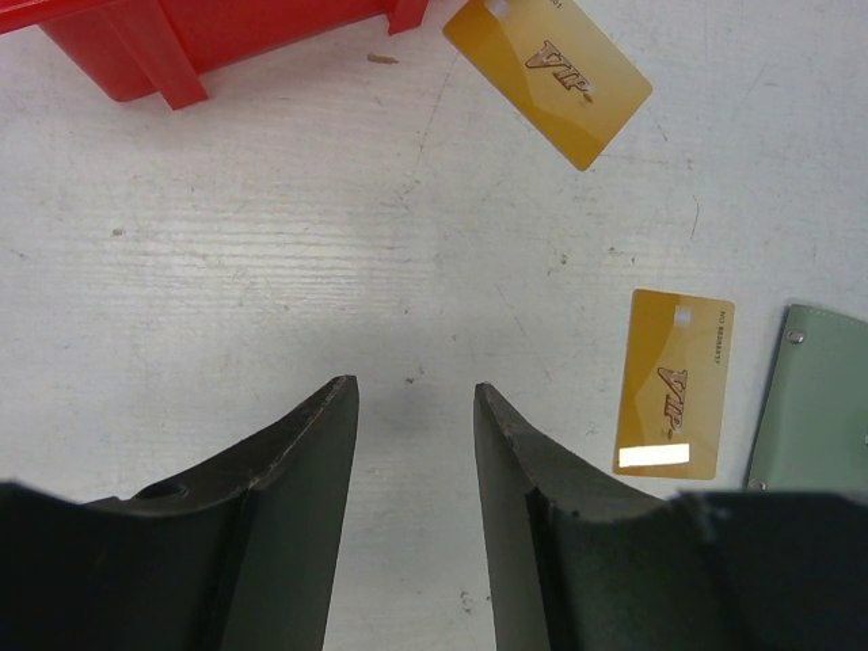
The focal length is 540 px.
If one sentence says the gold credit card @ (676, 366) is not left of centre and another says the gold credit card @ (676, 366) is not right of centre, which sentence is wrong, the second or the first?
The second
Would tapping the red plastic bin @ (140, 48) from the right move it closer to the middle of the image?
No
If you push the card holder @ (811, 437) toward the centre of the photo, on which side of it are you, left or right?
Right
